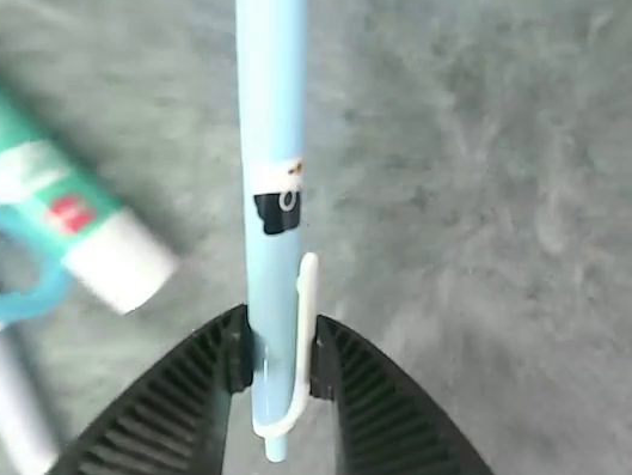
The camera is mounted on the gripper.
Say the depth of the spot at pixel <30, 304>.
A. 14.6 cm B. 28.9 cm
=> A. 14.6 cm
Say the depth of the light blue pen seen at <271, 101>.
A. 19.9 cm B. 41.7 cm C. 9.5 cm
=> C. 9.5 cm
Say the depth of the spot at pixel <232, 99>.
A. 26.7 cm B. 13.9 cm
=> B. 13.9 cm
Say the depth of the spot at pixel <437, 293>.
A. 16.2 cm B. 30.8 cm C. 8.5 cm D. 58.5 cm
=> A. 16.2 cm
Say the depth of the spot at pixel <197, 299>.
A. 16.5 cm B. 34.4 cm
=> A. 16.5 cm
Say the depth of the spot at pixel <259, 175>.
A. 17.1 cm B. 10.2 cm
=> B. 10.2 cm
